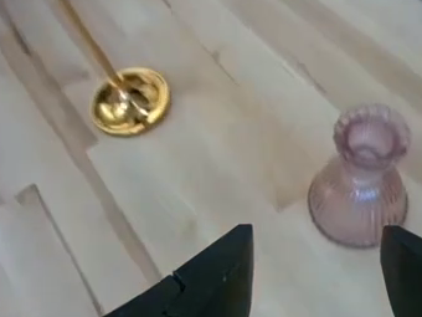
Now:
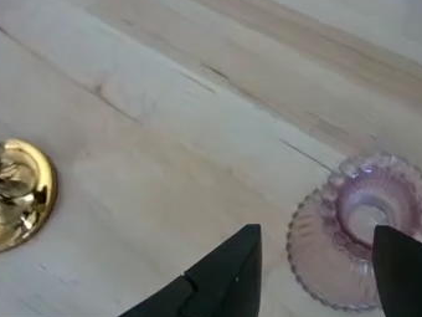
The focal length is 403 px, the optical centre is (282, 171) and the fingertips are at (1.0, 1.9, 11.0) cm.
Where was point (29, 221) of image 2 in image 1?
[142, 123]
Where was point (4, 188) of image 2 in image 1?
[136, 96]
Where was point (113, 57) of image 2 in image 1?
[232, 38]
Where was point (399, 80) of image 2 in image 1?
out of view
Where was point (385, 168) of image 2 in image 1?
[382, 116]
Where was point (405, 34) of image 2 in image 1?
out of view
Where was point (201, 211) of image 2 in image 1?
[258, 151]
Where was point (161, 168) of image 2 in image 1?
[241, 115]
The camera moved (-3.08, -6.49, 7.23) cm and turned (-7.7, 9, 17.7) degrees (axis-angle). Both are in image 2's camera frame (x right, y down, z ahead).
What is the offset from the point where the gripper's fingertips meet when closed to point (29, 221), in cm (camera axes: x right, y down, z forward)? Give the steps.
Same point in image 1: (142, 123)
Lens distortion: small
With the camera's turn undone = (142, 123) rotated by (7.7, -9, -17.7) degrees = (46, 122)
Shift in y = 122 - 221 = -99 px
Pixels from centre = 122 - 171 = -49 px
Depth = (focal length * move down - pixels from centre * move ahead) / shift = (403 * (-6.49) - (-49) * 7.23) / (-99) = (-2615.47 - (-354.27)) / (-99) = -2261.2 / (-99) = 22.8 cm
Right of the camera ≈ -14.5 cm
Down from the camera ≈ 2.9 cm
From the fingertips = (right, down, depth) - fingertips = (-14.5, 2.9, 22.8) - (1.0, 1.9, 11.0) = (-15.5, 1.0, 11.8) cm
Would the fingertips close on that exact spot? no
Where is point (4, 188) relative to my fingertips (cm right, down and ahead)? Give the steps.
Same point in image 1: (136, 96)
Lens distortion: small
With the camera's turn undone = (136, 96) rotated by (7.7, -9, -17.7) degrees = (28, 95)
Shift in y = 95 - 188 = -93 px
Pixels from centre = 95 - 171 = -76 px
Depth = (focal length * move down - pixels from centre * move ahead) / shift = (403 * (-6.49) - (-76) * 7.23) / (-93) = (-2615.47 - (-549.48)) / (-93) = -2065.99 / (-93) = 22.2 cm
Right of the camera ≈ -15.5 cm
Down from the camera ≈ 0.9 cm
From the fingertips = (right, down, depth) - fingertips = (-15.5, 0.9, 22.2) - (1.0, 1.9, 11.0) = (-16.5, -1.0, 11.2) cm
Would the fingertips close on that exact spot? no
